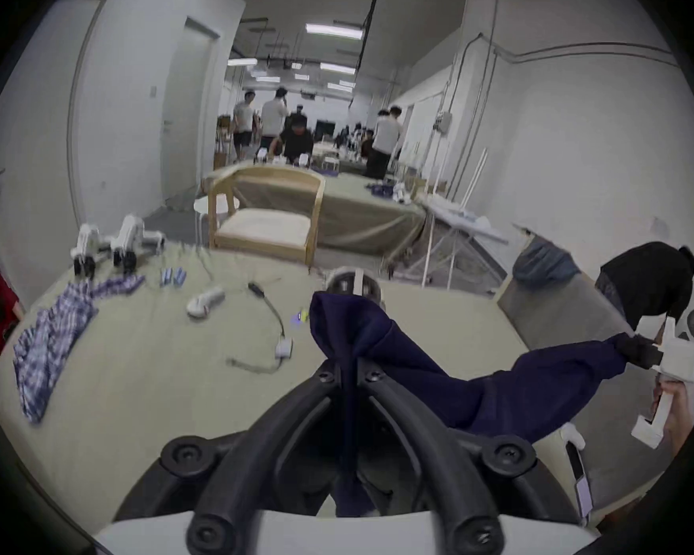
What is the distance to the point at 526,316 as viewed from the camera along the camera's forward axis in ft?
2.47

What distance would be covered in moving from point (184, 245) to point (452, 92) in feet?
14.07

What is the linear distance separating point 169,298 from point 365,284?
61.1 centimetres

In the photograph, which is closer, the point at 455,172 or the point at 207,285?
the point at 207,285

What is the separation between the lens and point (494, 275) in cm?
251.6

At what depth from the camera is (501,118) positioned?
2261 millimetres

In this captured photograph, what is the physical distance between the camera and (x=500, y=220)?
98.02 inches

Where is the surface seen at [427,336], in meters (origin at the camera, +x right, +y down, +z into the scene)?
(0.257, 0.190, 0.675)

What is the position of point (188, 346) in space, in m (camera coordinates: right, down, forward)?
(-0.388, 0.174, 0.449)

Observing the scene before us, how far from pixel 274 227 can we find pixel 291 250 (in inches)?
8.76

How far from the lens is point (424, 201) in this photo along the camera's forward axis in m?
1.30

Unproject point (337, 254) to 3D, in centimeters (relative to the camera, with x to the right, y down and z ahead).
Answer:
(-8.2, -20.9, 200.8)

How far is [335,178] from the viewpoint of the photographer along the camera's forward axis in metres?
2.26

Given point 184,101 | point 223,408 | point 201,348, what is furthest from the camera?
point 184,101

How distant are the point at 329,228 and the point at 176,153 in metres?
2.22

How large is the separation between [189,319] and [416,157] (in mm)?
4773

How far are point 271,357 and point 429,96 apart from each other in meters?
5.41

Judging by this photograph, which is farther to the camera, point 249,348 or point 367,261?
point 367,261

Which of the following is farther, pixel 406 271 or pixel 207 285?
pixel 406 271

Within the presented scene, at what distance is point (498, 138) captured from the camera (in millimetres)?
2404

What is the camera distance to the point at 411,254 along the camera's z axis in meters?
2.09

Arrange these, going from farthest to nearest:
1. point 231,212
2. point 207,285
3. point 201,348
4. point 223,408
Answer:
point 231,212 > point 207,285 > point 201,348 > point 223,408

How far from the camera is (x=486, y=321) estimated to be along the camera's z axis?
0.81m
